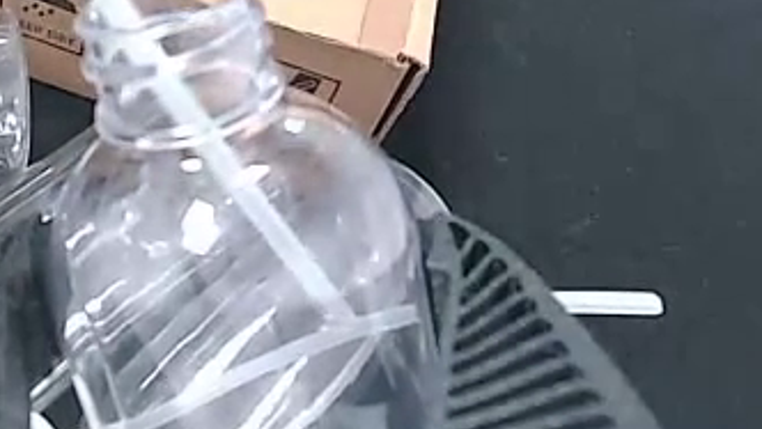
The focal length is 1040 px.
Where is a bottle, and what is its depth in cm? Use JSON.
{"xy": [255, 418], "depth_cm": 11.3}
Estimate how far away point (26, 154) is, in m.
0.232
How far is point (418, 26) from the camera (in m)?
0.244
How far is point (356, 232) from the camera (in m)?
0.117
